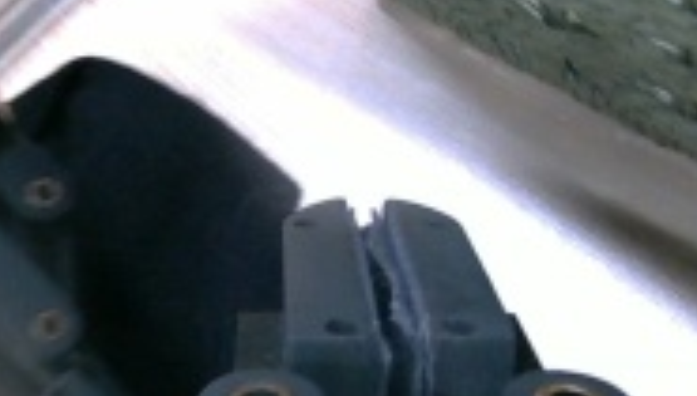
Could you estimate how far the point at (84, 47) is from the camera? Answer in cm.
The depth of the point at (84, 47) is 23.2 centimeters.

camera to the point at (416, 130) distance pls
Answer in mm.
Seen from the camera, the point at (416, 130) lies at a depth of 176 millimeters.

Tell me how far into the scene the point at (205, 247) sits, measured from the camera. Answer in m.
The camera is separated from the point at (205, 247) by 0.168 meters.

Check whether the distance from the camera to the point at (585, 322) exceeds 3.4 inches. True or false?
true

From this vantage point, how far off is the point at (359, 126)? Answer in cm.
The z-distance from the camera to the point at (359, 126) is 18.2 centimeters.

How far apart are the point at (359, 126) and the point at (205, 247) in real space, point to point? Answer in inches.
The actual distance between the point at (359, 126) and the point at (205, 247) is close to 1.7 inches.

